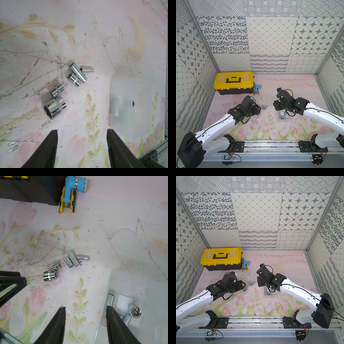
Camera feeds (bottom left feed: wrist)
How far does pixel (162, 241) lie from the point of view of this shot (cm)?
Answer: 25.4 cm from the camera.
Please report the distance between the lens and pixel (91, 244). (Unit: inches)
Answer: Depth: 11.5 in.
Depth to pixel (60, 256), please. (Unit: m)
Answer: That's 0.308 m.
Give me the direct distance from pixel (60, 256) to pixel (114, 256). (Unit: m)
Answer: 0.167 m or so.
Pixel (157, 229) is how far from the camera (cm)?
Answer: Approximately 26.0 cm.
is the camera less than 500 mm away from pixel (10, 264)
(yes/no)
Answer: yes
